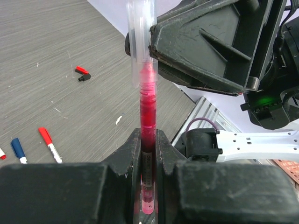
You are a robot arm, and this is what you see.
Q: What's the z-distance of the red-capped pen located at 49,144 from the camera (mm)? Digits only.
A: 379
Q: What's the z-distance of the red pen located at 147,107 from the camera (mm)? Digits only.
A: 104
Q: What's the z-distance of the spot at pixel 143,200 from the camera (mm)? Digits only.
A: 132
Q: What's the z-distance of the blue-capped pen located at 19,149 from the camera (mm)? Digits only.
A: 347
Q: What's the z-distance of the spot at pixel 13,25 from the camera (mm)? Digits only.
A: 482
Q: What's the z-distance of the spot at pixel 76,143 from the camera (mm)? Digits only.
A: 414
